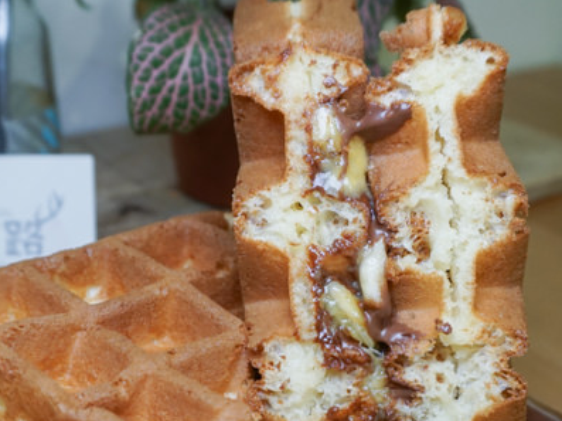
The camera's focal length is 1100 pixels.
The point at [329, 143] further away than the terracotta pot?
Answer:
No
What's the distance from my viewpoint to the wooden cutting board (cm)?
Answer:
47.4 cm
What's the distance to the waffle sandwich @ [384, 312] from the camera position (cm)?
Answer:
28.8 cm
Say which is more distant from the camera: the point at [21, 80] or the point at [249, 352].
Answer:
The point at [21, 80]
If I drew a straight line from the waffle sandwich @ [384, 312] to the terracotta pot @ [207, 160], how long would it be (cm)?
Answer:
20.5 cm
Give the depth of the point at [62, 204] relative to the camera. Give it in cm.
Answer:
38.8 cm
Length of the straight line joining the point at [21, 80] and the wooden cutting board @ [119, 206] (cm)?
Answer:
6.5 cm
